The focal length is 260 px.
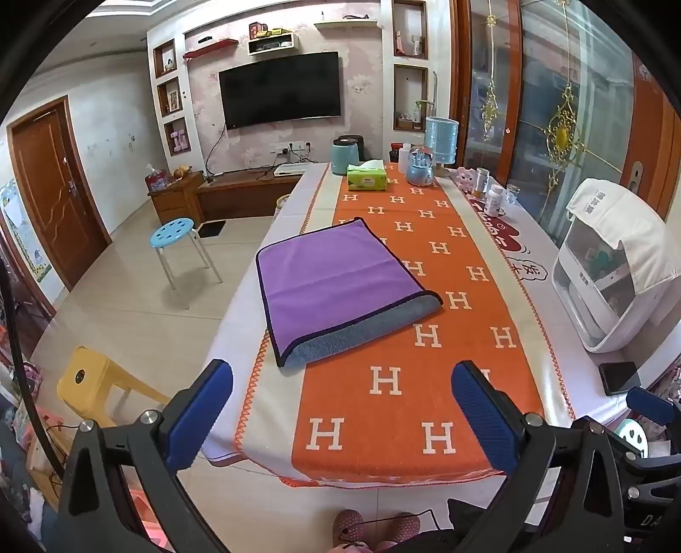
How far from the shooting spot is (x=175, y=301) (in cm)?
156.4

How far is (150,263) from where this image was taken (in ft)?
6.286

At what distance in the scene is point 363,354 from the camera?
1.294 ft

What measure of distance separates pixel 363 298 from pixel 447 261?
0.230 metres

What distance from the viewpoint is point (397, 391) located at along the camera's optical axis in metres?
0.346

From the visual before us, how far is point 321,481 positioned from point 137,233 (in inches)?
128.30

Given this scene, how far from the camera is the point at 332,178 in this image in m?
0.954

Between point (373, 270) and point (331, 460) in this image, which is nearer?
point (331, 460)

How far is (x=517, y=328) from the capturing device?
1.331 feet

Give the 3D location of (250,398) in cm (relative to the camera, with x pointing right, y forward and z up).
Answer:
(-12.7, 34.2, -16.1)

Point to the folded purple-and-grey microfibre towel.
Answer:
(336,289)

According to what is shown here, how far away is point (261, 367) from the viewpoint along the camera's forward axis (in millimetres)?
381

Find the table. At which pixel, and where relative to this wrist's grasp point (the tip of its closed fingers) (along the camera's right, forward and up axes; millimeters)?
[238, 323], offset (-179, 316, -30)

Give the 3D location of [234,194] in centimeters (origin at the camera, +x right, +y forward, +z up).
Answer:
(-96.1, 219.2, 86.5)

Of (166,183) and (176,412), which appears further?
(166,183)

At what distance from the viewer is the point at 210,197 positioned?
221.2 centimetres

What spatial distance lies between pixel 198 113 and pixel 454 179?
2478 millimetres

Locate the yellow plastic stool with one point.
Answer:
(92, 383)

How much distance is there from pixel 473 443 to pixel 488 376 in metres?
0.116

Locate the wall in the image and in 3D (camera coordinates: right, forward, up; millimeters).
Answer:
(361, 85), at (206, 1777, 1766)

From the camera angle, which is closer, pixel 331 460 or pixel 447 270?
pixel 331 460
